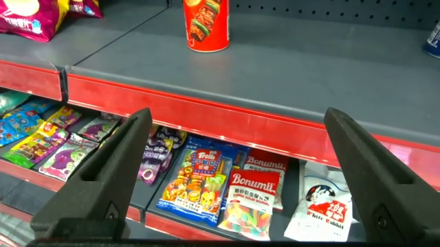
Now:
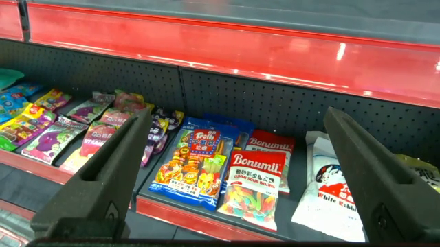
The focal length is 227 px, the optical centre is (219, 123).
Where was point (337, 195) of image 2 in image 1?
[324, 213]
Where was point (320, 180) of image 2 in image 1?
[310, 200]
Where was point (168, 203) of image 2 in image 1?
[173, 219]
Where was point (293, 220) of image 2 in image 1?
[285, 235]
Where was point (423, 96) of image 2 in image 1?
hidden
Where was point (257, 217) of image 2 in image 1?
[253, 232]
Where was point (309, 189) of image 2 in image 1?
[299, 206]
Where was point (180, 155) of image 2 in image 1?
[184, 174]
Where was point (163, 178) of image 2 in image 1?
[169, 196]
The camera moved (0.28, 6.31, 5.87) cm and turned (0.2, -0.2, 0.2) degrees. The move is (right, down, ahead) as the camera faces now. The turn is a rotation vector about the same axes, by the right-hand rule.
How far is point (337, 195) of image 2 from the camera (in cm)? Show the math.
In image 1: (324, 213)
Lens distortion: small
Without the rotation = (324, 213) rotated by (-0.2, 0.2, -0.2) degrees = (325, 214)
Parallax in y = 214 - 195 = 19 px
Pixels from centre = 214 - 123 = 91 px
Depth = (focal length × move down - pixels from centre × move ahead) / parallax = (227 × 6.31 - 91 × 5.87) / 19 = (1432.37 - 534.17) / 19 = 898.2 / 19 = 47.3 cm
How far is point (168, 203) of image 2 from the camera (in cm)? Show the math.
In image 1: (173, 219)
Lens distortion: small
Without the rotation = (173, 219) rotated by (-0.2, 0.2, -0.2) degrees = (174, 220)
Parallax in y = 220 - 203 = 17 px
Pixels from centre = 220 - 123 = 97 px
Depth = (focal length × move down - pixels from centre × move ahead) / parallax = (227 × 6.31 - 97 × 5.87) / 17 = (1432.37 - 569.39) / 17 = 862.98 / 17 = 50.8 cm
